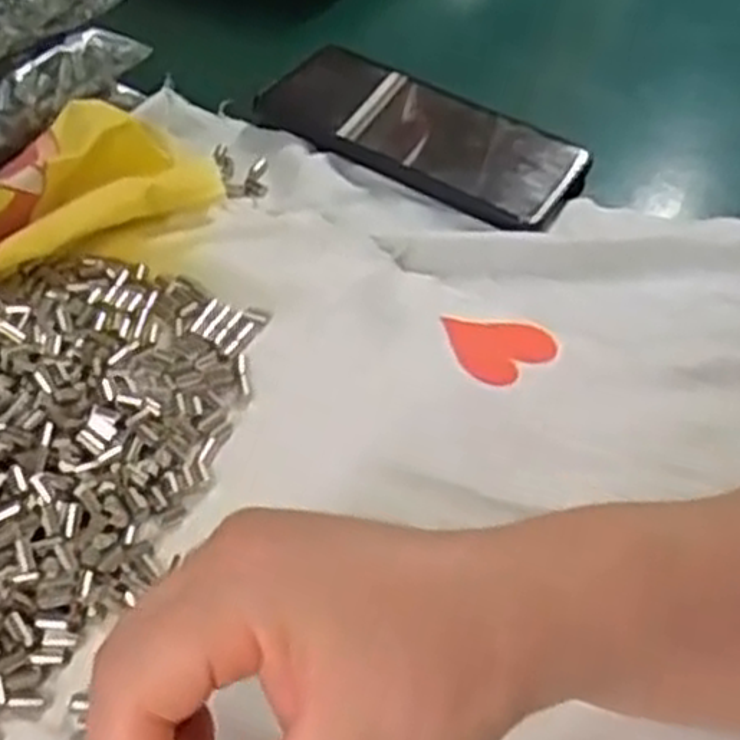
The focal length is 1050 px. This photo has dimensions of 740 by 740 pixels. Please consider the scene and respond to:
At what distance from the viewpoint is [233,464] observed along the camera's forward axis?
0.387 m

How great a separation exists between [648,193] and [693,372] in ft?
0.427

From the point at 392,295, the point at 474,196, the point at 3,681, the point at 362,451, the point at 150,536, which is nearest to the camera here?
the point at 3,681

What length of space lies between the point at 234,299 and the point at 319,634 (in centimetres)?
23.9

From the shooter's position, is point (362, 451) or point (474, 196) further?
point (474, 196)

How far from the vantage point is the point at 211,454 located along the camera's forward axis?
1.274ft

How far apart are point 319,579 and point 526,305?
0.257 meters

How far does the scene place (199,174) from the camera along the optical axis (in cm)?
47.1

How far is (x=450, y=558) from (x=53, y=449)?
172 millimetres

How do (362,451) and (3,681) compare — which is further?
(362,451)

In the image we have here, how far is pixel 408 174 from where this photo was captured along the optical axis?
51.6cm

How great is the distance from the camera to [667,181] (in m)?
0.548

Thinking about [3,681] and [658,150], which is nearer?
[3,681]

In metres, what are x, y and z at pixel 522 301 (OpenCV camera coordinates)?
(0.066, -0.031, 0.469)

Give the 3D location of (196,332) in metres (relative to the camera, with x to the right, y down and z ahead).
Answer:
(-0.073, -0.016, 0.433)

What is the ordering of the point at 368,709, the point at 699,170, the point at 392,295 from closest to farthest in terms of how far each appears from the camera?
the point at 368,709 → the point at 392,295 → the point at 699,170

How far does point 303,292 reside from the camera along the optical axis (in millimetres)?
451

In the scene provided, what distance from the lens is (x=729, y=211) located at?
0.531 m

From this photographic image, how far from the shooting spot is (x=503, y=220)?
0.502 metres

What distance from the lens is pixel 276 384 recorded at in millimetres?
419

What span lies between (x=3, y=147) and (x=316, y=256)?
0.487 feet

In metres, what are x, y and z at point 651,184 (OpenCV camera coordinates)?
(0.141, -0.094, 0.543)

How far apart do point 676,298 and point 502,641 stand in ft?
0.896
